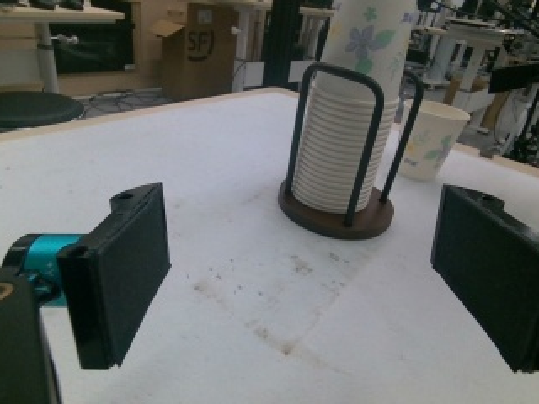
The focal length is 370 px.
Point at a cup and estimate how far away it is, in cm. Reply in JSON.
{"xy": [442, 120], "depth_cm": 38.6}
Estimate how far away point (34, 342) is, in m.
0.05
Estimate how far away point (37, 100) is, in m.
1.11
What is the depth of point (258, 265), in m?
0.26
